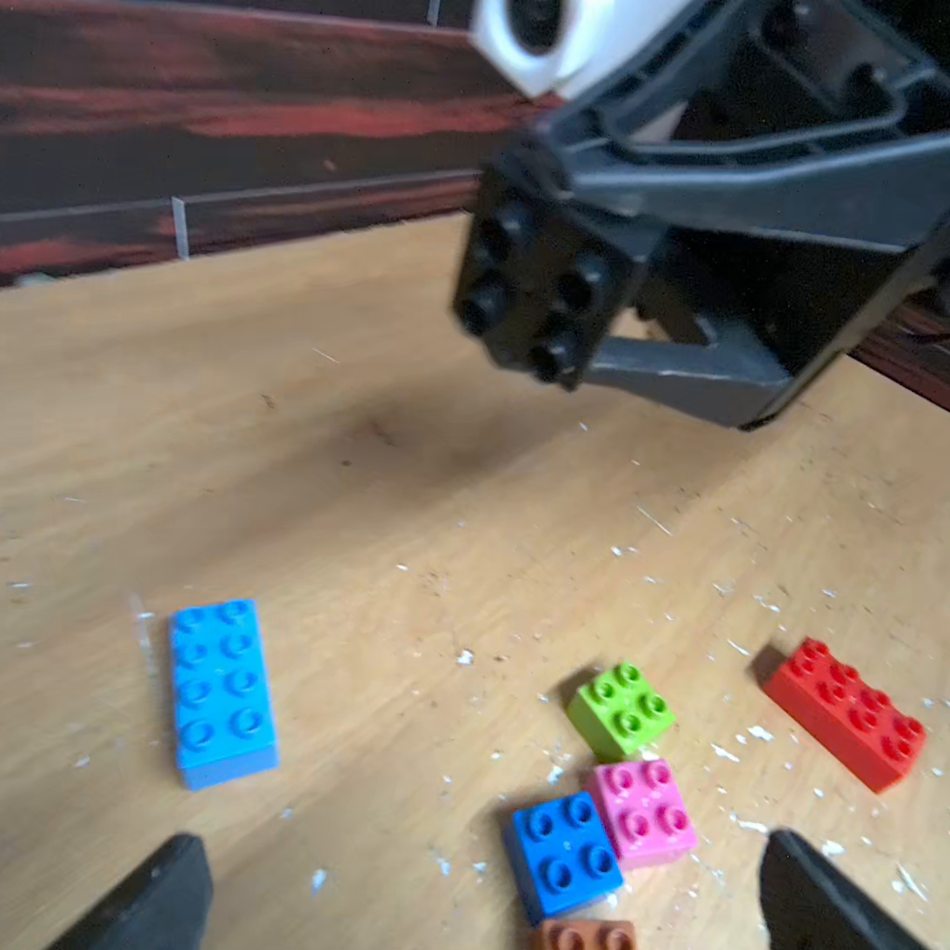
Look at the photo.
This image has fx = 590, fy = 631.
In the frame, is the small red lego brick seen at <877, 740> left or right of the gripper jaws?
right

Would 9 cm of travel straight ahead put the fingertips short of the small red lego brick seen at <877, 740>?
yes

